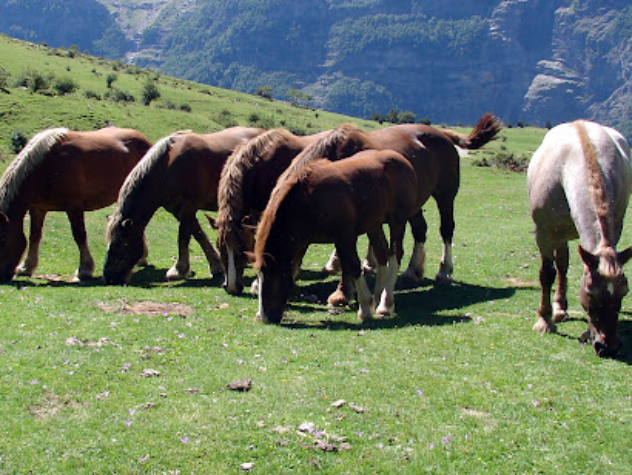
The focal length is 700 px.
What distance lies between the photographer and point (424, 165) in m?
17.1

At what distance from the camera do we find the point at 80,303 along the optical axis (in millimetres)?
13948

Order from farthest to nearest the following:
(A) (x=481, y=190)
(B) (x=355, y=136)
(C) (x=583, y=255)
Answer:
(A) (x=481, y=190) > (B) (x=355, y=136) > (C) (x=583, y=255)

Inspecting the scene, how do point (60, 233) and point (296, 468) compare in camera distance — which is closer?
point (296, 468)

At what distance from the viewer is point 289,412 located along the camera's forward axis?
8.62 metres

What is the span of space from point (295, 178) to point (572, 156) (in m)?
4.81

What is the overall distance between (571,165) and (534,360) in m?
3.37

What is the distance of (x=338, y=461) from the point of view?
7.46 meters

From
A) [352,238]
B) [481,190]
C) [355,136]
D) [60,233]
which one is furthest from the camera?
[481,190]

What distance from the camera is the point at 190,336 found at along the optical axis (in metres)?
11.9

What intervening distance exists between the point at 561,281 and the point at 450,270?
482 cm

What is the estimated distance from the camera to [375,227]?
45.7 ft

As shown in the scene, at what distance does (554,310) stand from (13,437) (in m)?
9.65

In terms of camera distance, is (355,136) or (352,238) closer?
(352,238)

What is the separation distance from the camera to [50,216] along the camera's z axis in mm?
23394

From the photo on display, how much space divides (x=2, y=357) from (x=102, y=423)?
2955 millimetres

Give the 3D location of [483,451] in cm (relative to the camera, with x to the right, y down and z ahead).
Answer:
(178, 228, 777)

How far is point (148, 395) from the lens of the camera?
903cm

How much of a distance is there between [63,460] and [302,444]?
2.52m

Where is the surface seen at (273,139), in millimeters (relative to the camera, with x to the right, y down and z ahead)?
(-1002, -2305, 16419)

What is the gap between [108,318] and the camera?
12757mm

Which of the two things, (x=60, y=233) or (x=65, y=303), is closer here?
(x=65, y=303)

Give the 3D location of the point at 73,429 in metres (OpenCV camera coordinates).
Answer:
(-2.74, 2.16, 7.85)
